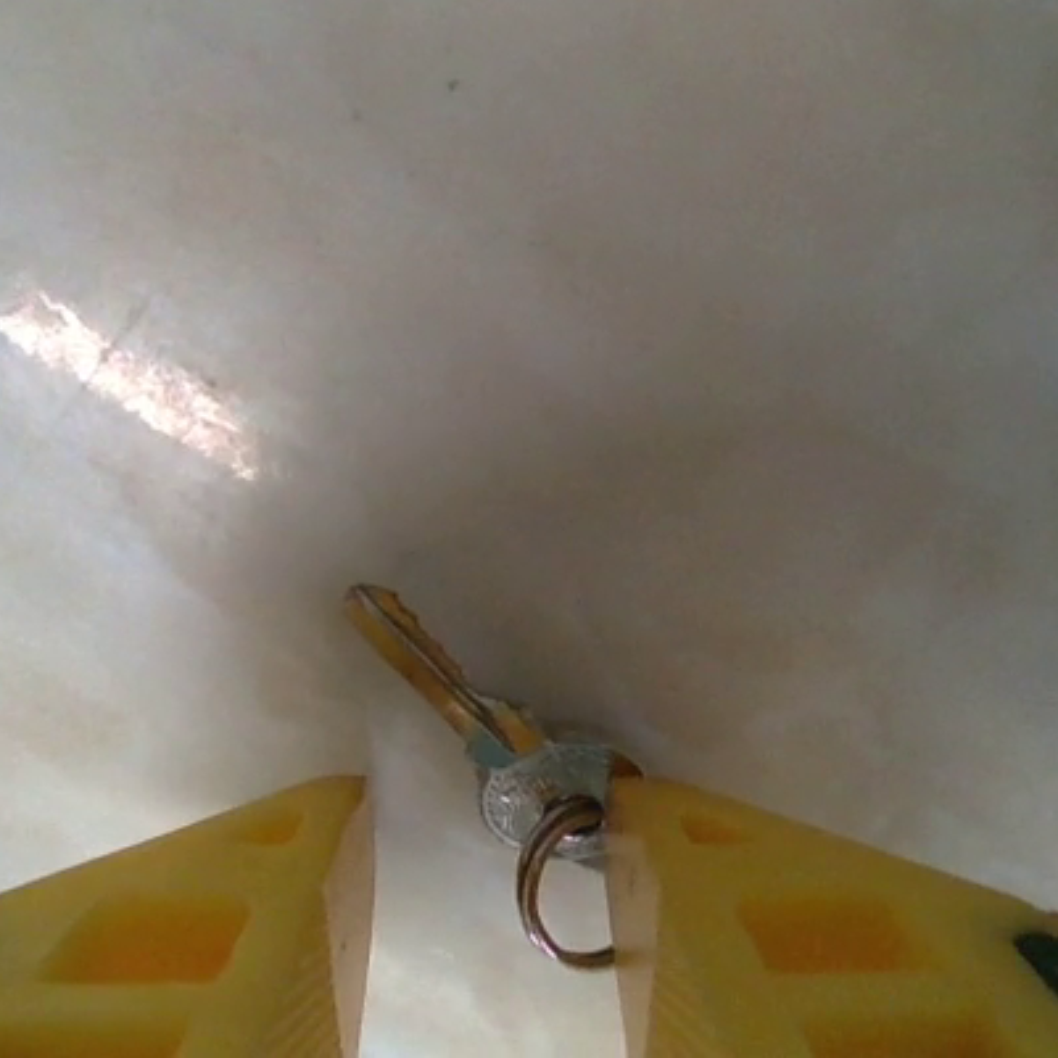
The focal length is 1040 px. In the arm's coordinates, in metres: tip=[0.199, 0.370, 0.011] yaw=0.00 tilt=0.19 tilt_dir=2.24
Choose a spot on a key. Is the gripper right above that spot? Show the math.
Key: pixel (481, 721)
Going straight down, the gripper lands at: (495, 828)
Error right in the picture ≈ -0.001 m
Error up in the picture ≈ 0.011 m
Picture right, in the arm's axes = (cos(yaw), sin(yaw)) = (cos(0.00), sin(0.00)) = (1.000, 0.000)
Picture up, in the arm's axes = (-sin(yaw), cos(yaw)) = (0.000, 1.000)
Move = error right * picture right + error up * picture up = -0.001 * (1.000, 0.000) + 0.011 * (0.000, 1.000) = (-0.001, 0.011) m
Target = tip + move = (0.199, 0.370) + (-0.001, 0.011) = (0.198, 0.381) m
Length of the move = sqrt((-0.001)^2 + 0.011^2) = 0.011 m
Lined up (within 0.02 m)? 0.011 < 0.02, so yes
